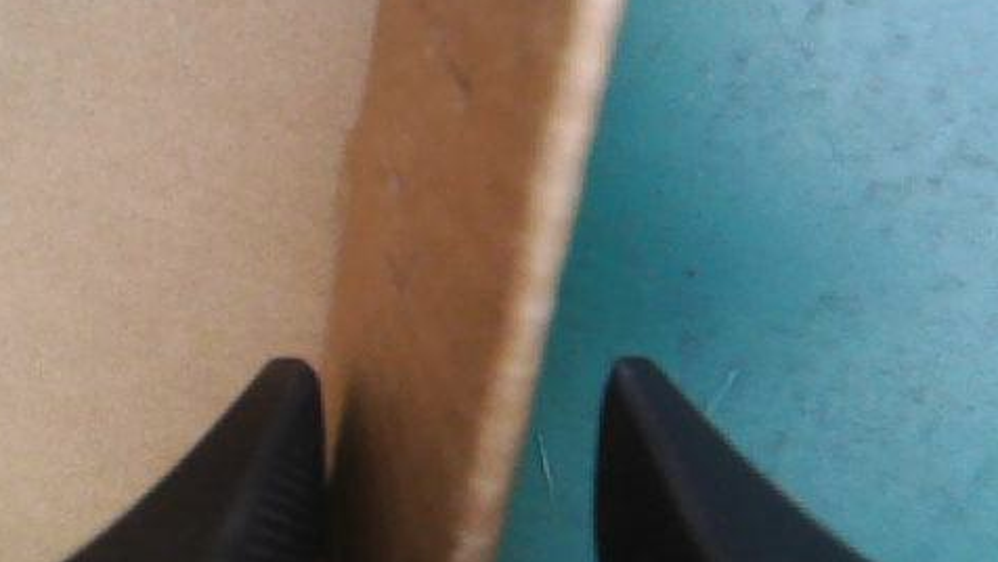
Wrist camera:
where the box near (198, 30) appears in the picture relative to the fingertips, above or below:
above
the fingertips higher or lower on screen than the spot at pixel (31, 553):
higher
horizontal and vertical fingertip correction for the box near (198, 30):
2 inches left, 1 inch up
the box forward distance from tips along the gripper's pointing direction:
3 inches
